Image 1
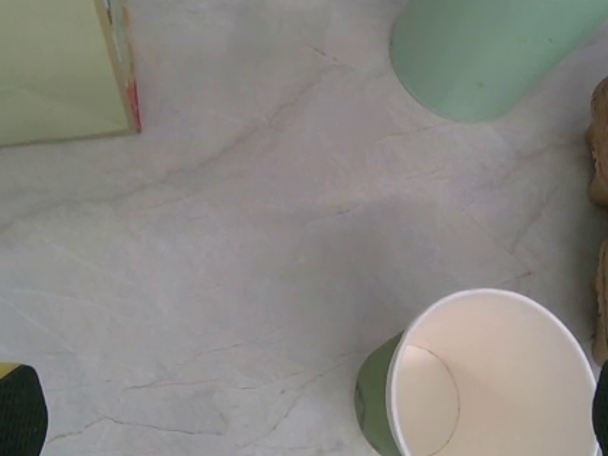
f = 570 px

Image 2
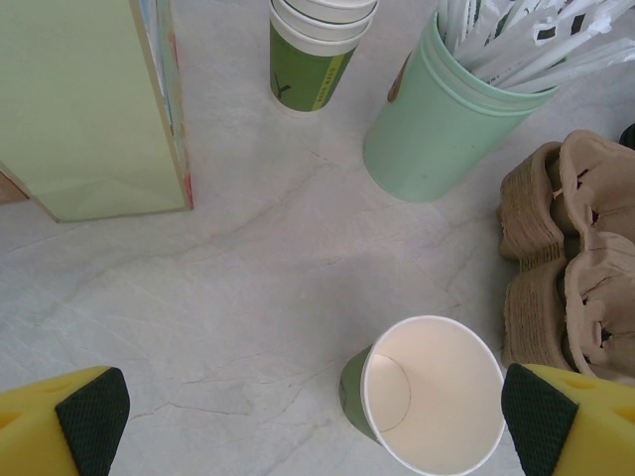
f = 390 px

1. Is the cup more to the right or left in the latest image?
right
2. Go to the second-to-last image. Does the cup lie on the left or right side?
right
